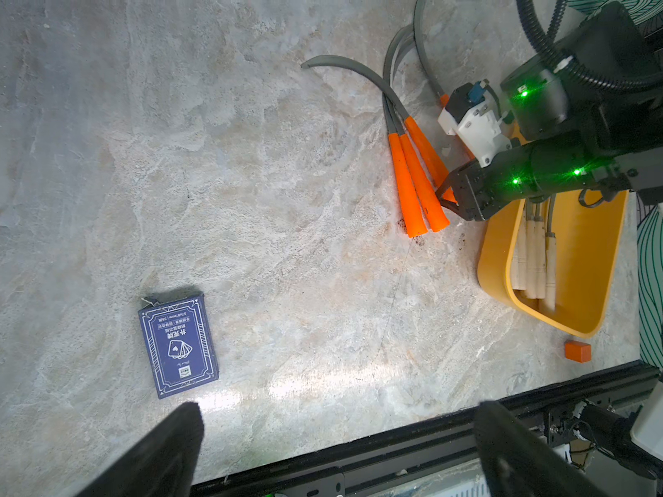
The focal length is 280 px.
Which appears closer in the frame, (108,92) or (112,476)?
(112,476)

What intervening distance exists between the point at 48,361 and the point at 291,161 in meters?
0.32

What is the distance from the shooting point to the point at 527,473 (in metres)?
0.07

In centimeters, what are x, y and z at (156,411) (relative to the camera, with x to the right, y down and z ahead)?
(-19.3, 16.9, 30.9)

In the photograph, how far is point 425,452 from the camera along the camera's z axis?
16.58 inches

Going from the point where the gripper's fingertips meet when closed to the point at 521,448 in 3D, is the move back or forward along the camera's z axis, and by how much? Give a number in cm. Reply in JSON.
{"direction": "back", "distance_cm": 2.3}

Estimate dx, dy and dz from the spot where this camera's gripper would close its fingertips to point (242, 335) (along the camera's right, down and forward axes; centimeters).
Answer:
(-11.1, 4.8, 24.6)

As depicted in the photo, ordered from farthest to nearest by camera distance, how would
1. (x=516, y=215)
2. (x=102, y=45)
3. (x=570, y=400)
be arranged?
(x=570, y=400) → (x=516, y=215) → (x=102, y=45)

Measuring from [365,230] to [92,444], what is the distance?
38.0 cm

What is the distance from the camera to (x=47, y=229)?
0.925ft

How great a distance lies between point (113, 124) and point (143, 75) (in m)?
0.06

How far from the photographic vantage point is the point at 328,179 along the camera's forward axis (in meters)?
0.38

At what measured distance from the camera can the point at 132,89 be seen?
308 mm

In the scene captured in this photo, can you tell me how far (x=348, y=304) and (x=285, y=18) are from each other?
0.36 meters

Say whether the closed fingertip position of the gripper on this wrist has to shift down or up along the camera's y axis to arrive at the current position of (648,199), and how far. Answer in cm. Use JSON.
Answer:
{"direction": "up", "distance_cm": 8.7}

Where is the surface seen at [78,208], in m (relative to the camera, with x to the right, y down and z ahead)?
(-0.258, -0.038, 0.290)

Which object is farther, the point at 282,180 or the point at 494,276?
the point at 494,276

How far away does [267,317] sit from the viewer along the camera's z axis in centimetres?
35.0

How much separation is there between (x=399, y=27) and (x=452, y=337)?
0.46m

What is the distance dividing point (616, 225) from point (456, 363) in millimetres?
379

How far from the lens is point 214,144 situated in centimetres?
33.3

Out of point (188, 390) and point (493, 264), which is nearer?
point (188, 390)

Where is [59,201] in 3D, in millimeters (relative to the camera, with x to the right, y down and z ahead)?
(-272, -44, 285)

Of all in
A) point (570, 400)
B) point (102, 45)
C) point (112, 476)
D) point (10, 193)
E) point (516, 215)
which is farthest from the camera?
point (570, 400)

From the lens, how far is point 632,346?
618 millimetres

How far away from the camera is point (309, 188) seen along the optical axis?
0.37 meters

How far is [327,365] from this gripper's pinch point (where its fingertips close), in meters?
0.30
